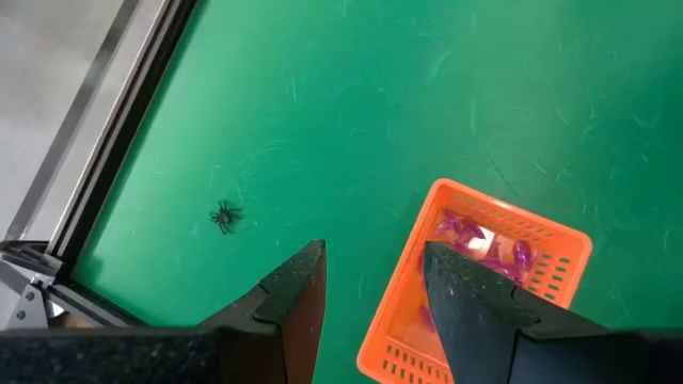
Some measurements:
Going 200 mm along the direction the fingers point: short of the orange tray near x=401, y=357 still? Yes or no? No.
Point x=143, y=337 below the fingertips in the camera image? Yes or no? Yes.
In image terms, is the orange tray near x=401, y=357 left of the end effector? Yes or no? No.
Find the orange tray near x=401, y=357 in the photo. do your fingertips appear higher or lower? Higher.
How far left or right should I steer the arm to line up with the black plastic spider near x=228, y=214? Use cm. 12.5 to the left
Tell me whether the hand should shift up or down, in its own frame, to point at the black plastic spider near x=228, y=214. down
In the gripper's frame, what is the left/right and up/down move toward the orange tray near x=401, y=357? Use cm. 3.6 to the right; 16.5 down
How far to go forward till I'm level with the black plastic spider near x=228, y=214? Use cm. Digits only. 21.8
